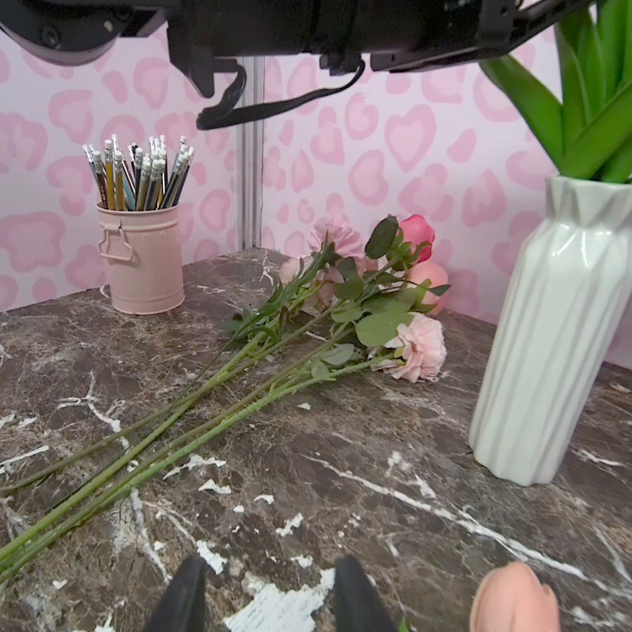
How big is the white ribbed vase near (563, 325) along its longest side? That's around 17.9 centimeters.
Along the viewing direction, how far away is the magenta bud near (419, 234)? Depth: 48.4 centimeters.
